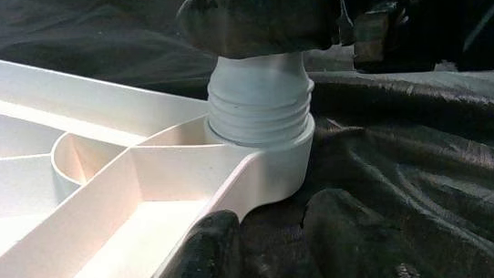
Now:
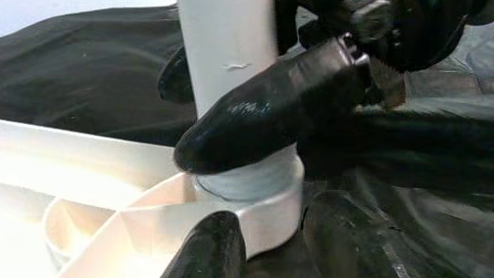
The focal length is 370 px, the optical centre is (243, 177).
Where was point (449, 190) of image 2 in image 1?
[456, 165]
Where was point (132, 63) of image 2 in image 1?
[142, 25]
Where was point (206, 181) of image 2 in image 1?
[216, 124]
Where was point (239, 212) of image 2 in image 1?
[249, 161]
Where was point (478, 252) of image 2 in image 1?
[481, 223]
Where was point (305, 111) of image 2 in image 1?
moved
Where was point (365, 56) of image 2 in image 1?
moved
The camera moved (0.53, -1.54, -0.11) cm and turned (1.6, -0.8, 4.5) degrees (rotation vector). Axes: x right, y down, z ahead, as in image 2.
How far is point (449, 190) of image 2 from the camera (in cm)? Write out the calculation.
Same point in image 1: (456, 165)
Lens distortion: small
Without the rotation = (456, 165) rotated by (-1.6, 0.8, -4.5) degrees = (461, 158)
Parallax in y = 158 − 190 = -32 px
Pixels from centre = 158 − 177 = -19 px
Depth = (focal length × move down − pixels from centre × move ahead) ÷ parallax = (370 × (-1.54) − (-19) × (-0.11)) ÷ (-32) = (-569.8 − 2.09) ÷ (-32) = -571.89 ÷ (-32) = 17.9 cm
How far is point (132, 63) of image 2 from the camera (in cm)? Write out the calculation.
Same point in image 1: (142, 25)
Lens distortion: small
Without the rotation = (142, 25) rotated by (-1.6, 0.8, -4.5) degrees = (138, 46)
Parallax in y = 46 − 63 = -17 px
Pixels from centre = 46 − 177 = -131 px
Depth = (focal length × move down − pixels from centre × move ahead) ÷ parallax = (370 × (-1.54) − (-131) × (-0.11)) ÷ (-17) = (-569.8 − 14.41) ÷ (-17) = -584.21 ÷ (-17) = 34.4 cm
